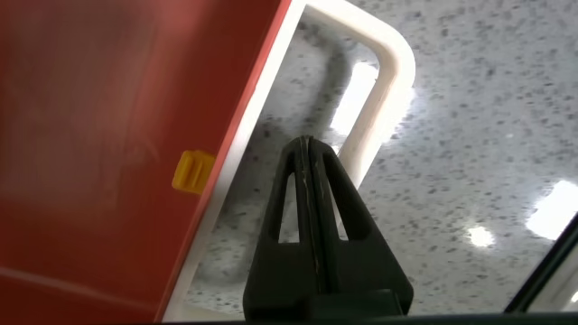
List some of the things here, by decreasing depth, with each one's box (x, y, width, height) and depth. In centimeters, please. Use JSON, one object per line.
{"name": "red tray with white handle", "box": [0, 0, 415, 323], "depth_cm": 12.5}
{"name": "small yellow plastic block", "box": [172, 151, 43, 43], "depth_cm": 12.0}

